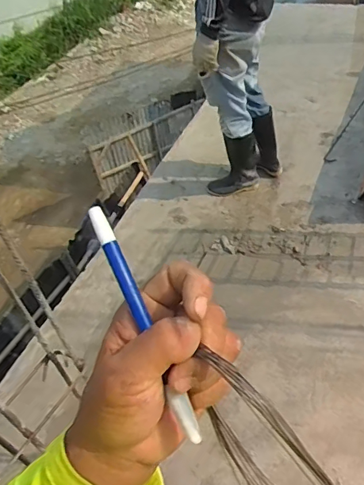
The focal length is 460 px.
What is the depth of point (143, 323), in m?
0.256
